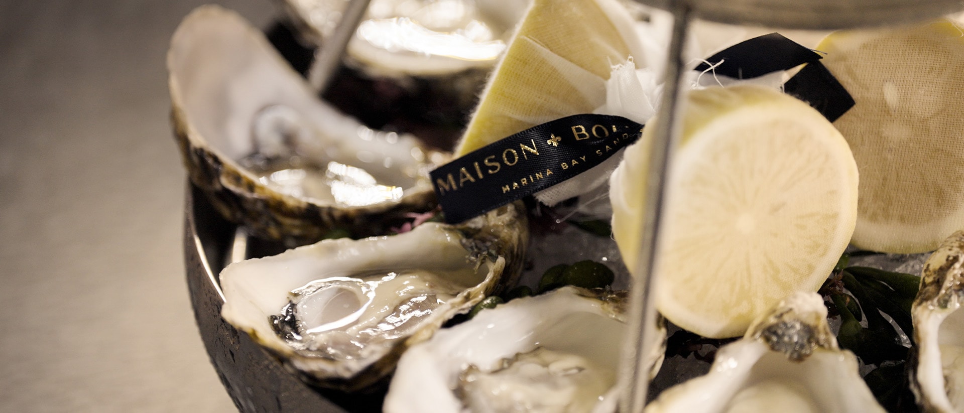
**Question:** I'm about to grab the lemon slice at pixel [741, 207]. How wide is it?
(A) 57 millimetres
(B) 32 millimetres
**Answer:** (A)

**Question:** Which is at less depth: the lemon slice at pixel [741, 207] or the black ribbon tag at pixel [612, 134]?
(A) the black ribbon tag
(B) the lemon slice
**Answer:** (B)

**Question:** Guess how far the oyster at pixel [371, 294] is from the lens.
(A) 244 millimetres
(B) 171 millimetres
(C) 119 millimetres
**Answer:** (A)

